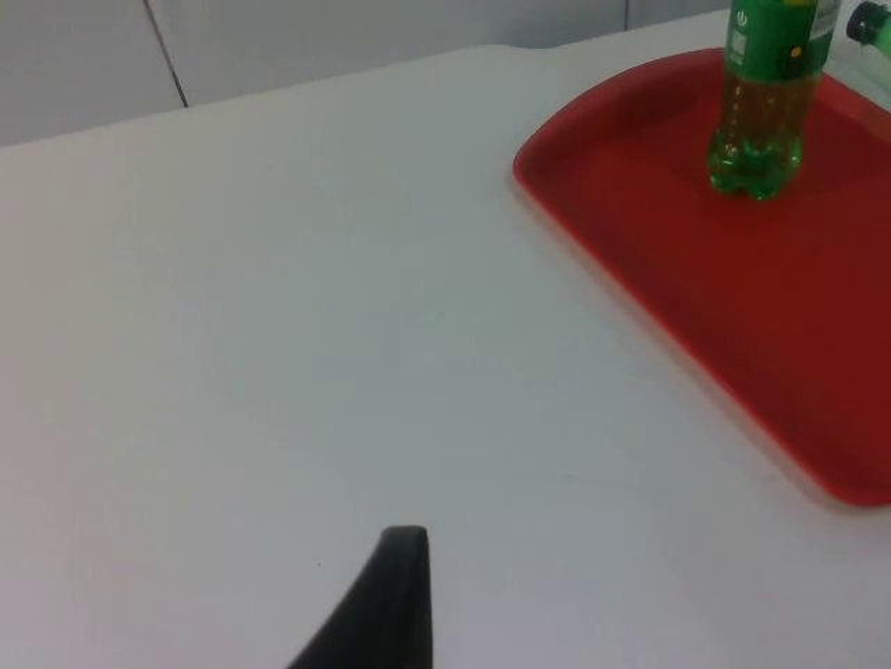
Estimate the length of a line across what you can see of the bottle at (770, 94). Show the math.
Actual size ≈ 5.3 cm
Endpoints: (723, 87), (810, 101)
Apparent size = √((810 - 723)² + (101 - 87)²) = 88 px
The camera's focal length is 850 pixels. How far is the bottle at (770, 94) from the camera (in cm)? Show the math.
Distance = focal length · actual size / apparent size = 850 · 5.3 / 88 = 51.2 cm
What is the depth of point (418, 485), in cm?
46.4
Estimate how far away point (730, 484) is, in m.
0.45
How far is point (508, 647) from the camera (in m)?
0.40
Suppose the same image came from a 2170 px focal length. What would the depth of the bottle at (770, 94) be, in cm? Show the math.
Distance = focal length · actual size / apparent size = 2170 · 5.3 / 88 = 130.7 cm
